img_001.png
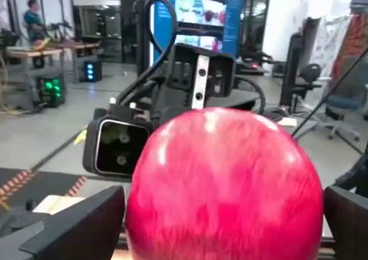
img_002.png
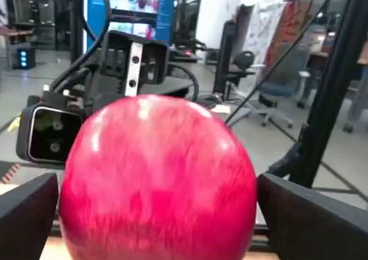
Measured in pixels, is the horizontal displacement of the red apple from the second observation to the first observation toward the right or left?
Right
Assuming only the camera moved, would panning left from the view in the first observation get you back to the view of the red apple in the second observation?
No
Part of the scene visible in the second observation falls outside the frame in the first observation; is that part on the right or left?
Right
